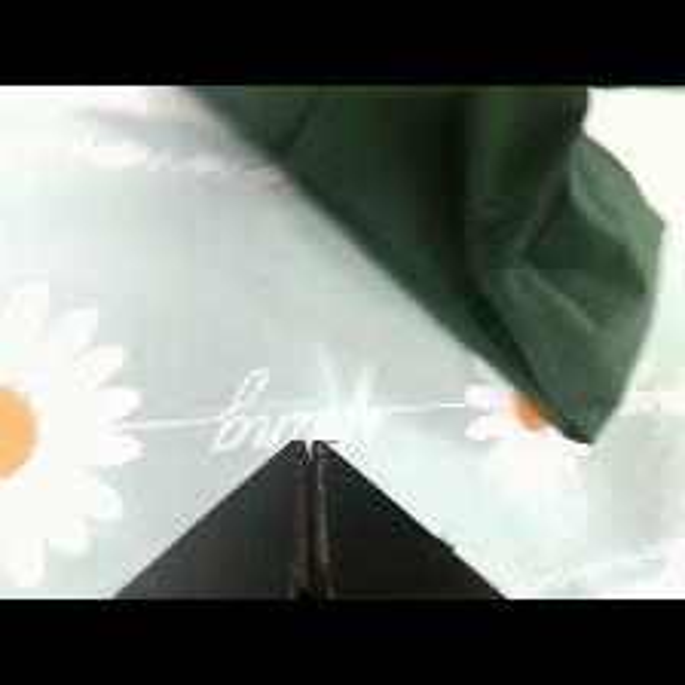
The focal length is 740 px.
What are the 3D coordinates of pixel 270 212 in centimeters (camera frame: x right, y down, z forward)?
(-2.3, -6.7, 34.7)

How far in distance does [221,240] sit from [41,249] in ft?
0.261

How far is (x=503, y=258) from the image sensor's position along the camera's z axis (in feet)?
1.371

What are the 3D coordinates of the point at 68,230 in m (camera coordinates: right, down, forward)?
(-0.100, -0.049, 0.293)

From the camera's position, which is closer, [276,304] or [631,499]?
[276,304]

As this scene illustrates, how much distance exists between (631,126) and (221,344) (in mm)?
361

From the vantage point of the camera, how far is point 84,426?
0.293m

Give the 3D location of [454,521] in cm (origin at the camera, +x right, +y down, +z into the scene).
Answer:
(7.5, 9.4, 41.1)

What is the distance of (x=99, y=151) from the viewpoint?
301 millimetres

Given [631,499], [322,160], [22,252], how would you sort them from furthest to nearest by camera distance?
[631,499] → [322,160] → [22,252]

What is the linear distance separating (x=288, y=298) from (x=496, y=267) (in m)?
0.135

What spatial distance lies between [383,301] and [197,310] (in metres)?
0.107

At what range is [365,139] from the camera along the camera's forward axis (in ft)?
1.235

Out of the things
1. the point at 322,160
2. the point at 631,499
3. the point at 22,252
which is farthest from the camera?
the point at 631,499

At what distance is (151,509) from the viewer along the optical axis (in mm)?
309

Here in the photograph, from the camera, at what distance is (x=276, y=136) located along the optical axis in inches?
13.78

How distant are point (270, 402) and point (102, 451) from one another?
81 mm

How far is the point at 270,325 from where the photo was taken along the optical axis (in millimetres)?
345

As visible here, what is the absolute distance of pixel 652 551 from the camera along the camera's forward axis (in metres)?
0.527

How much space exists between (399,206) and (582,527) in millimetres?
249

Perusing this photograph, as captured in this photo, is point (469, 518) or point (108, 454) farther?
point (469, 518)

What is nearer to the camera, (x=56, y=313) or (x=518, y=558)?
(x=56, y=313)

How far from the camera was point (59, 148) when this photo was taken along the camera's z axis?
0.958 ft
